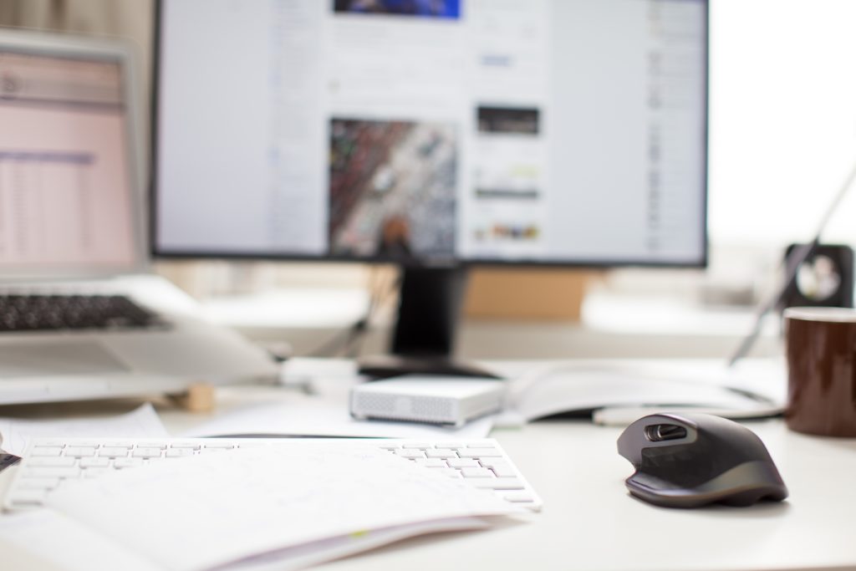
(1) Please report the distance between the lens and the monitor stand at column 425, row 328. Roughly is fine.
Solution: Roughly 1034 millimetres from the viewpoint.
(2) does the computer mouse at column 699, row 462 exceed 300 millimetres in distance from the camera
True or false?
Solution: true
(3) Tell me the distance from the camera to the white paper at column 325, row 424. Roughly is fine.
Solution: Looks like 790 millimetres.
(4) Depth reading at the white keyboard at column 148, row 451? Roughly is fine.
Solution: That's 675 millimetres.
(5) Estimate the distance between the camera and the external hard drive at column 426, row 399. Roughly is fine.
Solution: I'd estimate 791 millimetres.
(6) is the surface at column 185, row 248 nearer to camera compared to the surface at column 604, row 344
True or false?
Solution: true
